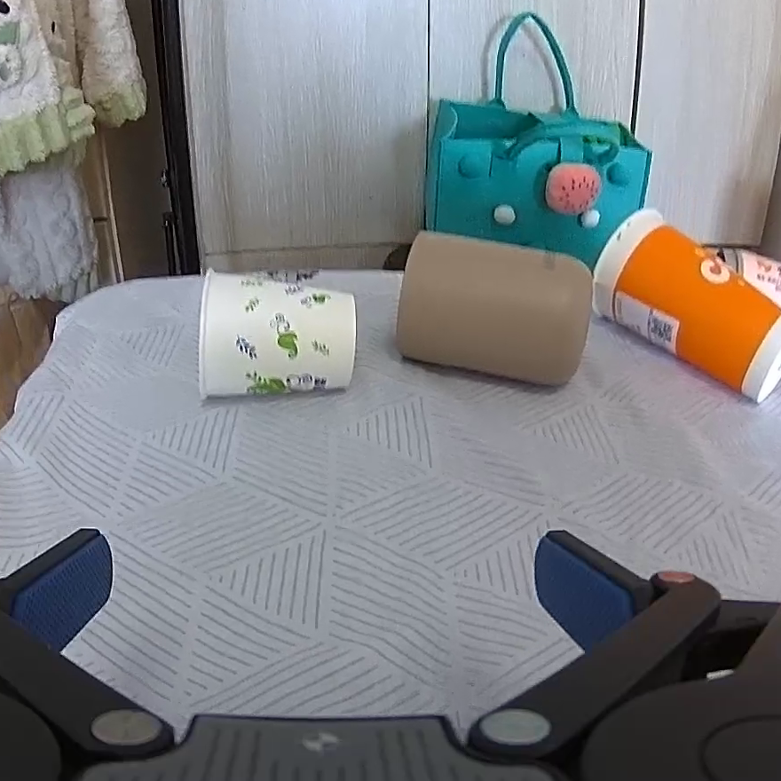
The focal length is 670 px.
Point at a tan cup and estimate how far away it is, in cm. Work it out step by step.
Pixel: (493, 319)
Edge pixels: (400, 291), (587, 327)
Span in pixels = √((587 - 400)² + (327 - 291)²) = 190 px
True span ≈ 10.6 cm
Depth = focal length × true span / span in pixels = 670 × 10.6 / 190 = 37.4 cm
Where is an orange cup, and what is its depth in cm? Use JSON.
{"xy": [694, 312], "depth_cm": 36.8}
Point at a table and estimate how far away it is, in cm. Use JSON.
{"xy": [397, 507], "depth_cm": 29.8}
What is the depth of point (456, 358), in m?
0.37
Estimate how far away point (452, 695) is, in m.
0.21
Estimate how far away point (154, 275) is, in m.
1.28
